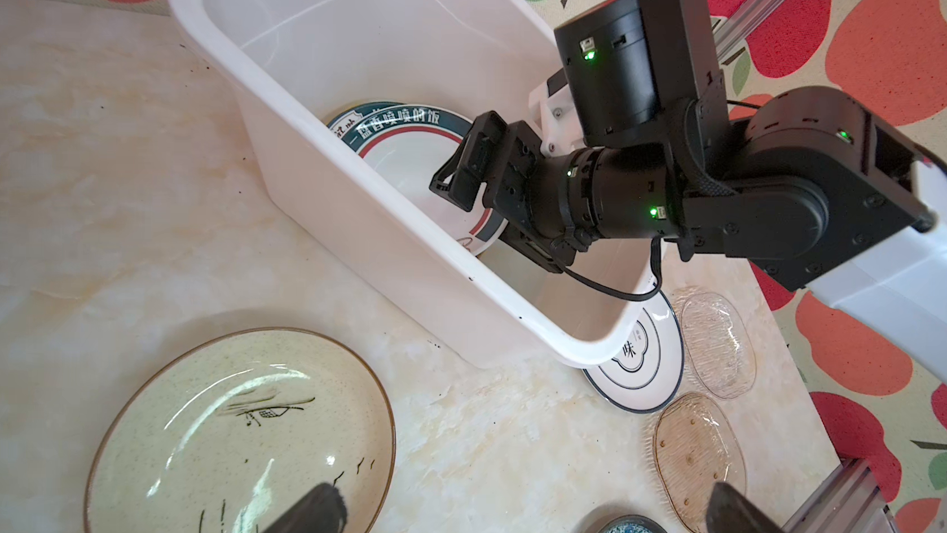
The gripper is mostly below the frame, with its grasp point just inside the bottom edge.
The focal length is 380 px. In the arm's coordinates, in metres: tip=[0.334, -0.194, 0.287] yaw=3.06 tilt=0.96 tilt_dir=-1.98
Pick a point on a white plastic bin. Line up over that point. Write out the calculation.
White plastic bin: pixel (322, 31)
Spot straight below the gripper: (387, 479)
Gap right in the image ≈ -0.105 m
Gap up in the image ≈ 0.315 m
Image right, in the arm's axes = (cos(yaw), sin(yaw)) = (cos(3.06), sin(3.06)) = (-0.997, 0.082)
Image up, in the arm's axes = (-sin(yaw), cos(yaw)) = (-0.082, -0.997)
Move = gap right × image right + gap up × image up = -0.105 × (-0.997, 0.082) + 0.315 × (-0.082, -0.997) = (0.079, -0.323) m
Goal = tip + move = (0.334, -0.194) + (0.079, -0.323) = (0.413, -0.517) m
Distance to move = √(0.079² + (-0.323)²) = 0.333 m
Lined up before moving (within 0.02 m)? 0.333 ≥ 0.02, so no
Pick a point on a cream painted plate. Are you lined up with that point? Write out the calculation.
Cream painted plate: pixel (262, 416)
Spot straight below the gripper: (387, 479)
Gap right in the image ≈ -0.096 m
Gap up in the image ≈ 0.042 m
Image right, in the arm's axes = (cos(yaw), sin(yaw)) = (cos(3.06), sin(3.06)) = (-0.997, 0.082)
Image up, in the arm's axes = (-sin(yaw), cos(yaw)) = (-0.082, -0.997)
Move = gap right × image right + gap up × image up = -0.096 × (-0.997, 0.082) + 0.042 × (-0.082, -0.997) = (0.092, -0.050) m
Goal = tip + move = (0.334, -0.194) + (0.092, -0.050) = (0.426, -0.244) m
Distance to move = √(0.092² + (-0.050)²) = 0.105 m
Lined up (within 0.02 m)? 0.105 ≥ 0.02, so no
